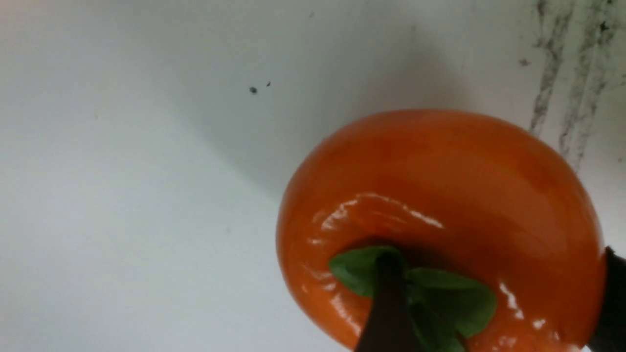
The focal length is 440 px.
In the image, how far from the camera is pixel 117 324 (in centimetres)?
22.8

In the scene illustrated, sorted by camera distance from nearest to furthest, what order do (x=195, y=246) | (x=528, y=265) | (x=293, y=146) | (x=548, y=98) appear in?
(x=528, y=265) → (x=548, y=98) → (x=293, y=146) → (x=195, y=246)

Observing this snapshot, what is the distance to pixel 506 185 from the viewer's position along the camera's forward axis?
95 millimetres

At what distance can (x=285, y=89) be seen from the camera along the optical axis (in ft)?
0.54

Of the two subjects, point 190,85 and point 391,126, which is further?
point 190,85

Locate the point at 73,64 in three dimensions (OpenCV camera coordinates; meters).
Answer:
(-0.102, -0.049, 0.184)

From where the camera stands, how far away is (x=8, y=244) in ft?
0.76

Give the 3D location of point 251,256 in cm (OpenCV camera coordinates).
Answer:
(-3.1, 3.1, 19.2)

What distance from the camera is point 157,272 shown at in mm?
209

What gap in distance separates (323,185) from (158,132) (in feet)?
0.34

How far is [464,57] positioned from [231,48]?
8.2 centimetres

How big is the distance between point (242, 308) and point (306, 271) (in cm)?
9.8

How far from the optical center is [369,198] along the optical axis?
102 mm

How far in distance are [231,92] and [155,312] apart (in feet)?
0.39

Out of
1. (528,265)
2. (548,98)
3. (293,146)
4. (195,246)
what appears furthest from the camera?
(195,246)

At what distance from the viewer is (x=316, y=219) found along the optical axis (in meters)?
0.11

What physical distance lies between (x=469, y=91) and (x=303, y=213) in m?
0.07

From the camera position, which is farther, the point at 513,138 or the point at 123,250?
the point at 123,250

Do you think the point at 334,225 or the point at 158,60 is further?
the point at 158,60

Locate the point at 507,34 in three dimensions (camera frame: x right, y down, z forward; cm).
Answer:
(5.8, -4.7, 13.9)

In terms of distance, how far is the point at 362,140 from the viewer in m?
0.11

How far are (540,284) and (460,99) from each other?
74 millimetres

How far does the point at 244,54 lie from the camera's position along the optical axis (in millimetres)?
163
